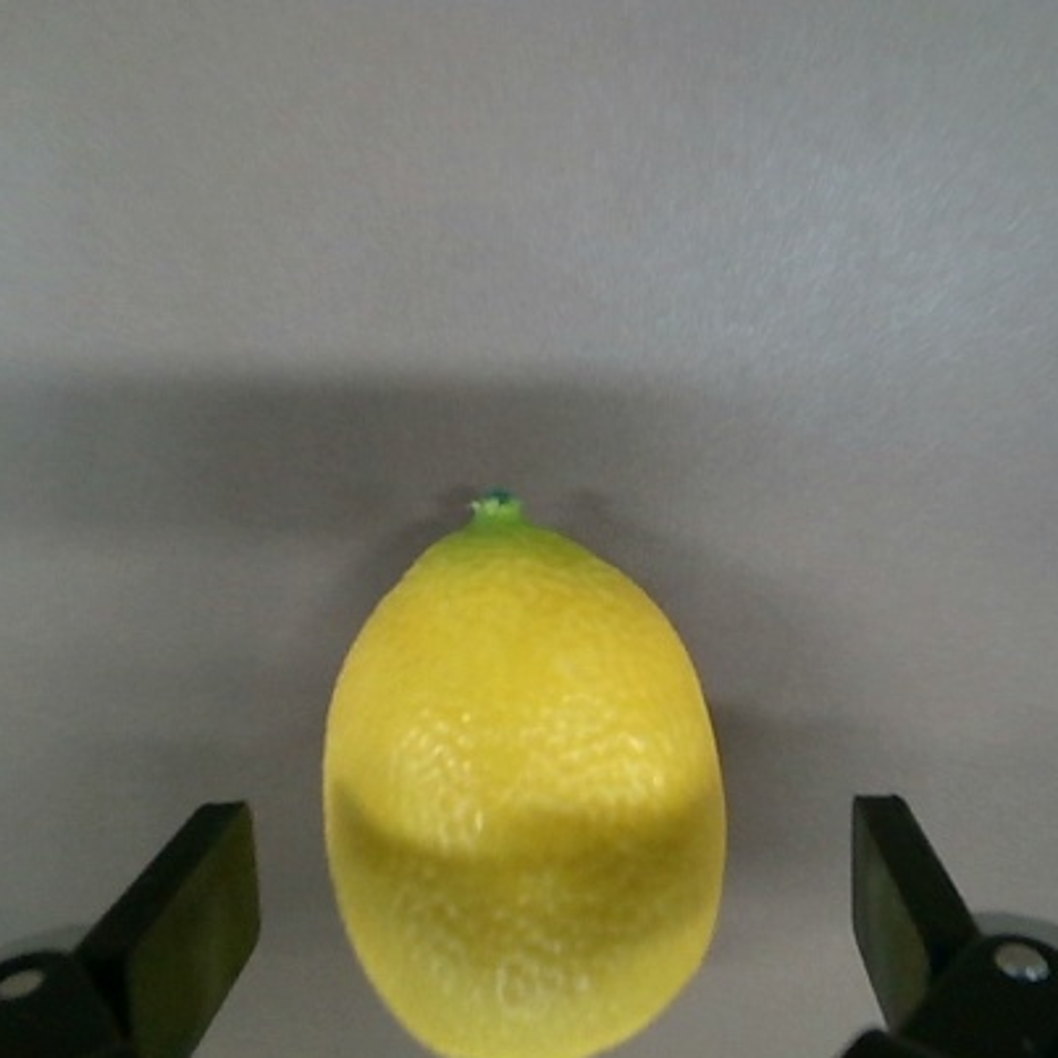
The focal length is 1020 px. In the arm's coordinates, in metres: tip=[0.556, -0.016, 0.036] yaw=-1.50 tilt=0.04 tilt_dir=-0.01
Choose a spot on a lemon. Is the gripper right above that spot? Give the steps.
Lemon: at (526, 796)
Spot straight below the gripper: (556, 814)
Offset right in the picture ≈ -0.003 m
Offset up in the picture ≈ 0.010 m
Picture right, in the arm's axes = (cos(yaw), sin(yaw)) = (cos(-1.50), sin(-1.50)) = (0.071, -0.997)
Picture up, in the arm's axes = (-sin(yaw), cos(yaw)) = (0.997, 0.071)
Move = offset right × picture right + offset up × picture up = -0.003 × (0.071, -0.997) + 0.010 × (0.997, 0.071) = (0.010, 0.004) m
Goal = tip + move = (0.556, -0.016) + (0.010, 0.004) = (0.566, -0.012) m
Distance to move = √(0.010² + 0.004²) = 0.011 m
Lined up (within 0.02 m)? 0.011 < 0.02, so yes
